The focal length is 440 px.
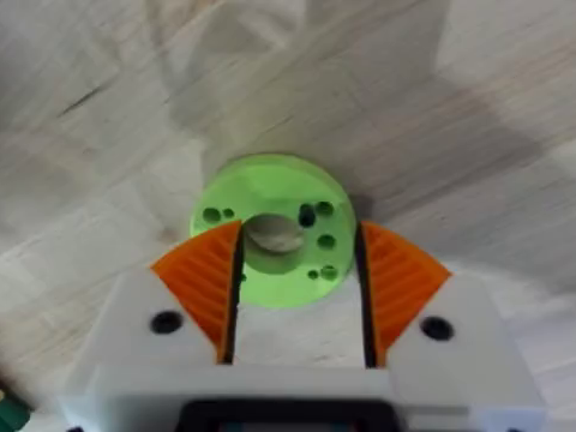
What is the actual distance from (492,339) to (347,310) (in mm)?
161

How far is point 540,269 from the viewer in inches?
9.48

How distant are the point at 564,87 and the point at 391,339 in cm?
15.2

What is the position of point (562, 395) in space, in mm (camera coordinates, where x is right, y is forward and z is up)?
(179, 288, -118)

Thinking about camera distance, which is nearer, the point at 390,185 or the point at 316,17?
the point at 316,17

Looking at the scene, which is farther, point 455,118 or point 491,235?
point 491,235

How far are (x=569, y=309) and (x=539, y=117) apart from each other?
12.1 cm

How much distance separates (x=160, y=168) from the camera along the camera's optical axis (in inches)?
9.21

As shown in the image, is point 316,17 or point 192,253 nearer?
point 192,253

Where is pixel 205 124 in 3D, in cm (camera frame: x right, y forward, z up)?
(-4.1, 21.9, 4.6)

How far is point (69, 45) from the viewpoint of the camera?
8.13 inches

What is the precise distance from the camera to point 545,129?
7.96 inches

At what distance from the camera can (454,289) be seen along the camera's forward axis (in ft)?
0.428

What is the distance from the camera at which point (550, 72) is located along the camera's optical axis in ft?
0.624

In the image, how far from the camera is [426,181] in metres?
0.221

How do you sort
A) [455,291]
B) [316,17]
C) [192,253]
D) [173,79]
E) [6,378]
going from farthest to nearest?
[6,378] → [173,79] → [316,17] → [192,253] → [455,291]

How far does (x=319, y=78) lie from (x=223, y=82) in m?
0.045

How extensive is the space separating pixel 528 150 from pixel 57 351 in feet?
1.074

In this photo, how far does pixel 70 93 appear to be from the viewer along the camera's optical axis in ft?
0.715

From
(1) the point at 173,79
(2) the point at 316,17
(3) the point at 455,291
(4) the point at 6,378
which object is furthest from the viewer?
(4) the point at 6,378

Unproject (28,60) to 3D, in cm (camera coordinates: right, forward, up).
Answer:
(-12.6, 21.2, 7.6)

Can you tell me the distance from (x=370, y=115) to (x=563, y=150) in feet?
0.304

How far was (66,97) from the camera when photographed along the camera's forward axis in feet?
0.721
